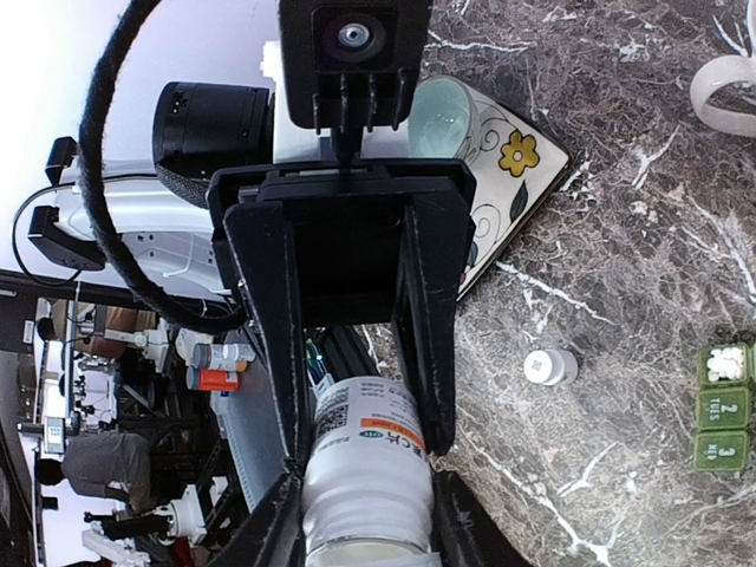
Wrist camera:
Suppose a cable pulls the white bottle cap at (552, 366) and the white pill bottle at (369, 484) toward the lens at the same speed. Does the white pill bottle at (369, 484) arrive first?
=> Yes
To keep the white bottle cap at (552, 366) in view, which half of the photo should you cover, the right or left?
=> Left
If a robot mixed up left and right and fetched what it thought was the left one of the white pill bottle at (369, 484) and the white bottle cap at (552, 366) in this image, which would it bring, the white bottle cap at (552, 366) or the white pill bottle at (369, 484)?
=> The white bottle cap
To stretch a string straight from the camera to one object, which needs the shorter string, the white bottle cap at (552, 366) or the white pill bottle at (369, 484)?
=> The white pill bottle
